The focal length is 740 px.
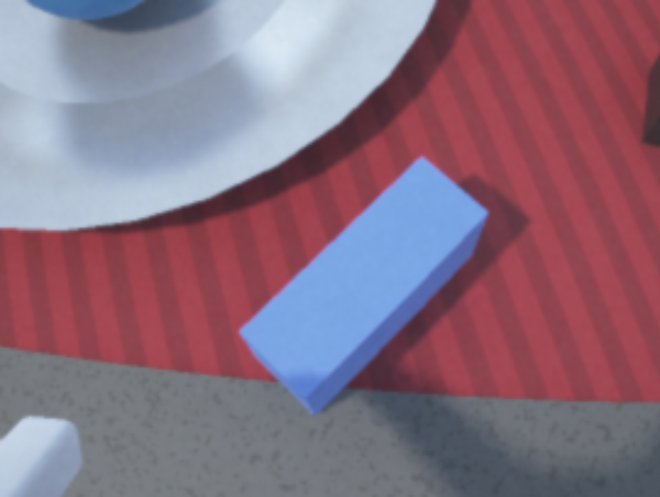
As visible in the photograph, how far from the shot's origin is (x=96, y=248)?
22.8 centimetres

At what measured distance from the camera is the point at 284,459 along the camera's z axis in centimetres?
20.1

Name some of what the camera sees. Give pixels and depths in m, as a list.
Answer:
- plate (184,67): 0.245 m
- block (365,285): 0.183 m

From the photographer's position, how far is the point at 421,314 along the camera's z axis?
0.708 ft

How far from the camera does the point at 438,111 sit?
239 millimetres

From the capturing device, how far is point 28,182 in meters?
0.219

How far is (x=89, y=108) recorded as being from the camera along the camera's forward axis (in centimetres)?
24.0

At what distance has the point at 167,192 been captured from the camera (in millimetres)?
211
